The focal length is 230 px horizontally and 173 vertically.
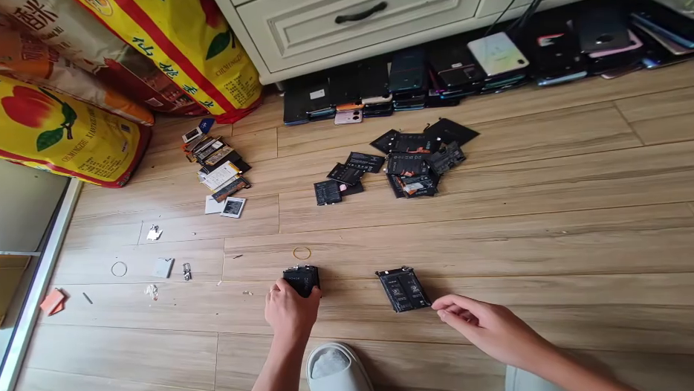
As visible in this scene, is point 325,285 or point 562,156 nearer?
point 325,285

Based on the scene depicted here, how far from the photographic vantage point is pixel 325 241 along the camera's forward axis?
0.537 metres

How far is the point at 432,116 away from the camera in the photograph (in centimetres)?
65.8

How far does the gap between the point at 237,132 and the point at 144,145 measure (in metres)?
0.388

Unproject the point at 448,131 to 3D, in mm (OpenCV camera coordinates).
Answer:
(228, -195, 631)

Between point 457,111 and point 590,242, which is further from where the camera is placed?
point 457,111

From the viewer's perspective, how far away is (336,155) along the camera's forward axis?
0.639 meters

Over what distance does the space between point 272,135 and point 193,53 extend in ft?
0.958

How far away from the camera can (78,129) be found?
536 millimetres

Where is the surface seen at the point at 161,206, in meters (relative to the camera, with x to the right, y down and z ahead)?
(-0.592, 0.044, 0.641)

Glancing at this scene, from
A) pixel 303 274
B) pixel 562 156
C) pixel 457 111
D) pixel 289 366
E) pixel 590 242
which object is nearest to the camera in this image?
pixel 289 366

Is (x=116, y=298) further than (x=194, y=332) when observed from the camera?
Yes

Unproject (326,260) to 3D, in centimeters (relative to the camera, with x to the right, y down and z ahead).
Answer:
(-4.7, 19.8, 51.8)

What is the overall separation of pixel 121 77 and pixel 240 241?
722 mm

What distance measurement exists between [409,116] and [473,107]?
0.462 ft

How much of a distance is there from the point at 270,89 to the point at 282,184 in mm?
459

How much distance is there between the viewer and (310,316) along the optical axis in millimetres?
374

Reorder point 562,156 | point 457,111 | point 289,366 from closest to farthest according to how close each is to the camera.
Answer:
point 289,366 < point 562,156 < point 457,111

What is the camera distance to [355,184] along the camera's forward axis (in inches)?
23.10

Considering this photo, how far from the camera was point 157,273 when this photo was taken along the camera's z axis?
549 mm

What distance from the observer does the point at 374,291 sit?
48.5 cm

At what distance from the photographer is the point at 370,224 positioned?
1.800ft

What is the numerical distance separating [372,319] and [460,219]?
33.1 cm
